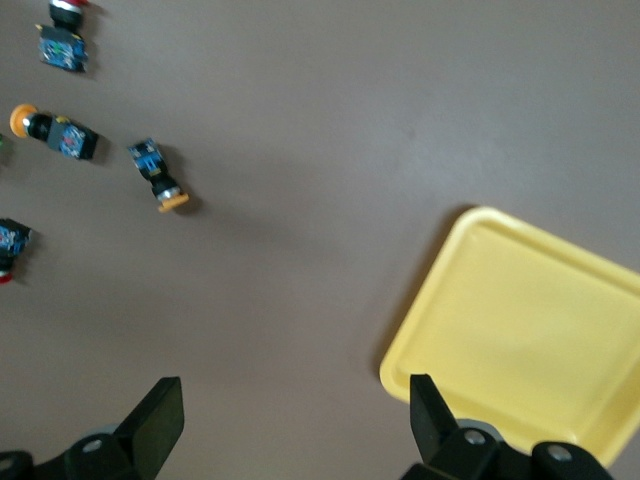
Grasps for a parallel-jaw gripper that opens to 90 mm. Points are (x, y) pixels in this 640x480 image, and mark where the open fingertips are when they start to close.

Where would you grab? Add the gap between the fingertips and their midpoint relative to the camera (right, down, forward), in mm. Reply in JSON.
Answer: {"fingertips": [[147, 184], [181, 165]], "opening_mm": 48, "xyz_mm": [-188, -79, 458]}

